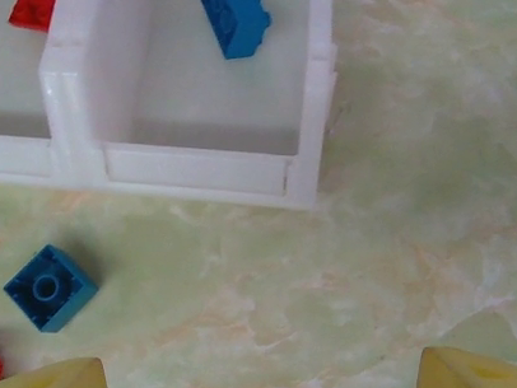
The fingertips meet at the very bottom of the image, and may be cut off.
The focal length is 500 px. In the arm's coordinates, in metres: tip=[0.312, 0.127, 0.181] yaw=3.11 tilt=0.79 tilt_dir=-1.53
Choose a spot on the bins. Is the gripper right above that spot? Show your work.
Bins: pixel (198, 171)
Spot straight below the gripper: (288, 369)
Offset right in the image ≈ -0.039 m
Offset up in the image ≈ 0.093 m
Image right, in the arm's axes = (cos(yaw), sin(yaw)) = (cos(3.11), sin(3.11)) = (-1.000, 0.032)
Image up, in the arm's axes = (-sin(yaw), cos(yaw)) = (-0.032, -1.000)
Move = offset right × image right + offset up × image up = -0.039 × (-1.000, 0.032) + 0.093 × (-0.032, -1.000) = (0.036, -0.094) m
Target = tip + move = (0.312, 0.127) + (0.036, -0.094) = (0.348, 0.033) m
Length of the move = √(0.036² + (-0.094)²) = 0.101 m
Lined up (within 0.02 m)? 0.101 ≥ 0.02, so no
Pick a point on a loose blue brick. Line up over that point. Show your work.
Loose blue brick: pixel (49, 288)
Spot straight below the gripper: (288, 369)
Offset right in the image ≈ -0.122 m
Offset up in the image ≈ 0.042 m
Image right, in the arm's axes = (cos(yaw), sin(yaw)) = (cos(3.11), sin(3.11)) = (-1.000, 0.032)
Image up, in the arm's axes = (-sin(yaw), cos(yaw)) = (-0.032, -1.000)
Move = offset right × image right + offset up × image up = -0.122 × (-1.000, 0.032) + 0.042 × (-0.032, -1.000) = (0.121, -0.046) m
Target = tip + move = (0.312, 0.127) + (0.121, -0.046) = (0.433, 0.081) m
Length of the move = √(0.121² + (-0.046)²) = 0.129 m
Lined up before the move (within 0.02 m)? 0.129 ≥ 0.02, so no
